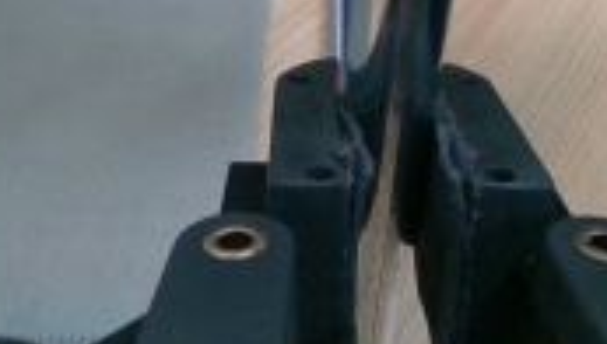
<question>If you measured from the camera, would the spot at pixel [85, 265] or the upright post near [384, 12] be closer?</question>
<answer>upright post near [384, 12]</answer>
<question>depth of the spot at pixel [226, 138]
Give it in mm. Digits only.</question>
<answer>218</answer>
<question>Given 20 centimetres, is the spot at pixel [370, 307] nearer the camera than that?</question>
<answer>yes</answer>
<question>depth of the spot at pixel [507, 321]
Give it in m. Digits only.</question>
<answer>0.082</answer>
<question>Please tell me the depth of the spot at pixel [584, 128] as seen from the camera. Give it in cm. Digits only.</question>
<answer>22.3</answer>
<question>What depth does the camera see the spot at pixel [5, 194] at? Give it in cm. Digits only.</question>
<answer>20.4</answer>
